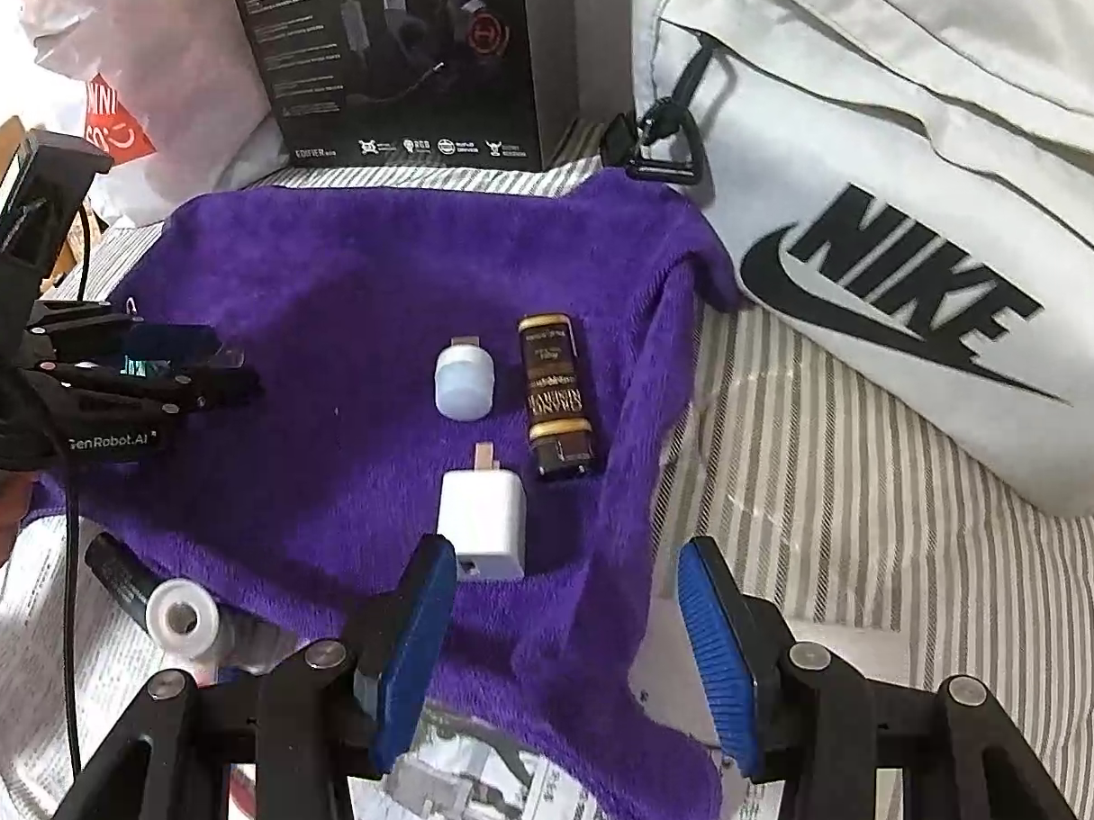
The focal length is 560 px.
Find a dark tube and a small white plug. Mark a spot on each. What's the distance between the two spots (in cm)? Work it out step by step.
Dark tube: pixel (556, 395), depth ≈ 21.3 cm
Small white plug: pixel (464, 382), depth ≈ 20.7 cm
Gap in the image plane ≈ 3.5 cm
Depth gap = 21.3 - 20.7 = 0.6 cm
Straight-line distance = sqrt(gap in the image plane^2 + depth gap^2) = sqrt(3.5^2 + 0.6^2) = 3.6 cm
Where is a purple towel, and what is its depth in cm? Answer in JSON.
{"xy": [376, 301], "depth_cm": 26.6}
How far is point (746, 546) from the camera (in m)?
0.19
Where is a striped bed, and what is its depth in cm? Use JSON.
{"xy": [872, 517], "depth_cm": 19.0}
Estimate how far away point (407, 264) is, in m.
0.28
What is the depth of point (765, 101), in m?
0.17
